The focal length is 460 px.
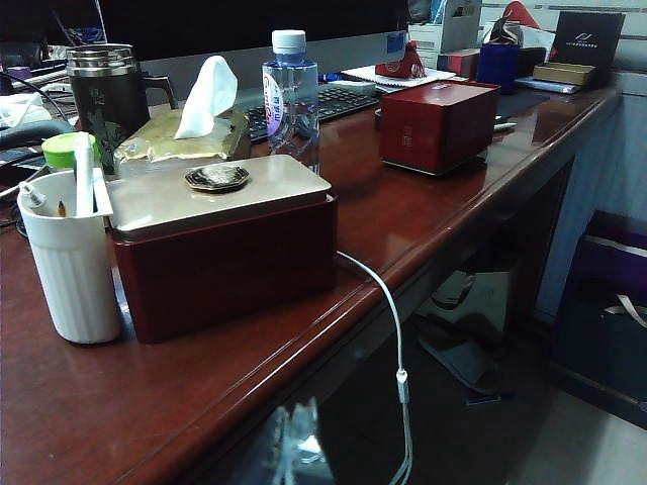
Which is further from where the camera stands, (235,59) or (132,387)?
(235,59)

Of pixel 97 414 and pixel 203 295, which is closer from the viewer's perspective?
pixel 97 414

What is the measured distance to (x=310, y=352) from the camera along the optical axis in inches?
12.83

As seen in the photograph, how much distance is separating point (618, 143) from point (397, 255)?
3.292ft

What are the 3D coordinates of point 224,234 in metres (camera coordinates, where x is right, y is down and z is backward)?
(-0.072, -0.004, -0.317)

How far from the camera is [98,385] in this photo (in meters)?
0.293

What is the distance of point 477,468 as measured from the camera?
1.072m

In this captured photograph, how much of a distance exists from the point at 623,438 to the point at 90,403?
128.1 centimetres

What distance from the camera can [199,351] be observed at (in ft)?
1.053

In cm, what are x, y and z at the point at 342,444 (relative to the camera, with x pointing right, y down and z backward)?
(3.2, 50.0, -113.6)

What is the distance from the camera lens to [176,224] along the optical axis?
30.0 cm

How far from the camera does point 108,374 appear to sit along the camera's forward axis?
301 millimetres

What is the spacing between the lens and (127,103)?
560 mm

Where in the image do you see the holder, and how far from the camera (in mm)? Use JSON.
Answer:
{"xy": [69, 263], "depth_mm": 291}

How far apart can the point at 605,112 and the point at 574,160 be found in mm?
220

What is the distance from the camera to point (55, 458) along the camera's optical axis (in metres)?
0.247

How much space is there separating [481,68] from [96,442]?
41.50 inches

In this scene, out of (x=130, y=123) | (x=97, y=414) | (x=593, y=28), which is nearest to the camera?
(x=97, y=414)
